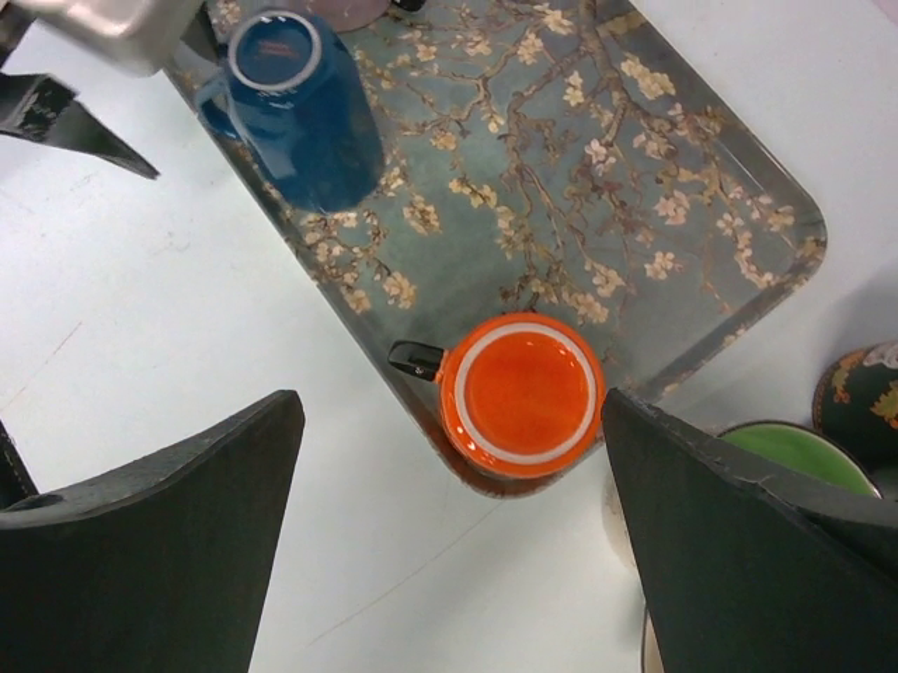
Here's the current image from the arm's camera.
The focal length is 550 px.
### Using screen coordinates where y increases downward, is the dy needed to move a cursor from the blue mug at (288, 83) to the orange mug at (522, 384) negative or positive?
positive

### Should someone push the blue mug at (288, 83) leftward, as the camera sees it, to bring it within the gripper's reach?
no

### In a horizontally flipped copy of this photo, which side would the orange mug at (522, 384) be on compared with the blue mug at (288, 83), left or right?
left

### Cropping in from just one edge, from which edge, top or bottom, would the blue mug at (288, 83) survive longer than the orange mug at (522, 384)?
bottom

